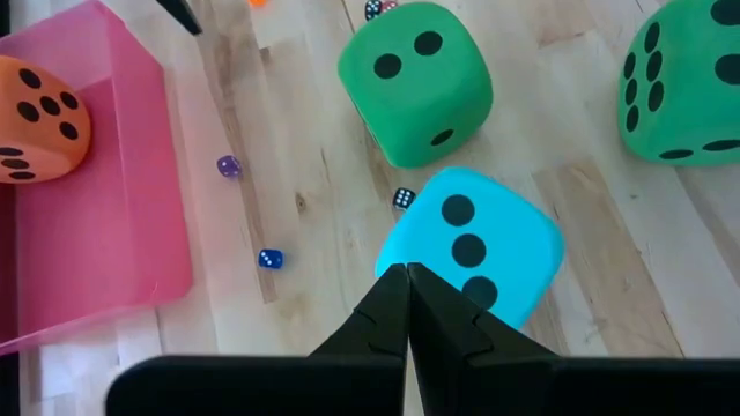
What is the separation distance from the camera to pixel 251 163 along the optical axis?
31.4cm

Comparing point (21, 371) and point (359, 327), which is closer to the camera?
point (359, 327)

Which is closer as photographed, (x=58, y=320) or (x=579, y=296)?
(x=579, y=296)

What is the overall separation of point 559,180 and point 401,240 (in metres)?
0.14

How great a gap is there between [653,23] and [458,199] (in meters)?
0.16

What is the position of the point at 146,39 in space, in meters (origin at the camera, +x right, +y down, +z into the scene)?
(-0.226, -0.171, 0.369)

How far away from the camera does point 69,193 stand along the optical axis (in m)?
0.34

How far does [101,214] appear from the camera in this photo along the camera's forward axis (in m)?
0.33

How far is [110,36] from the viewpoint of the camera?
28.9cm

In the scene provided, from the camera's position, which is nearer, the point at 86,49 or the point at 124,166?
the point at 124,166

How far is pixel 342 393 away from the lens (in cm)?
3.6

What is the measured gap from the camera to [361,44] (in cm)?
22.7

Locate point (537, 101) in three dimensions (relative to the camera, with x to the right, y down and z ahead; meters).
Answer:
(0.122, -0.082, 0.278)

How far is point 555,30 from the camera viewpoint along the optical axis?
0.940ft

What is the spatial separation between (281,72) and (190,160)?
0.11 meters

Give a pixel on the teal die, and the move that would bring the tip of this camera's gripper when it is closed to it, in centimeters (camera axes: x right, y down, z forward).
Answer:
(473, 247), offset (4.0, -0.1, 7.8)

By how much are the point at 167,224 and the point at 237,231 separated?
5.2cm

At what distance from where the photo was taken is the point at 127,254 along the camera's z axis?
318 mm
